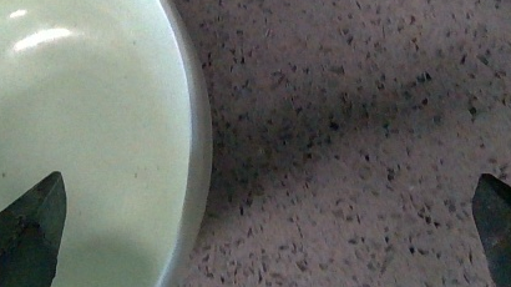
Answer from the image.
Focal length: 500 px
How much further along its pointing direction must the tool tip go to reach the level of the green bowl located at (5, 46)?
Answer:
69 mm
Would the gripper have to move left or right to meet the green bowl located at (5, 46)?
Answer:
left
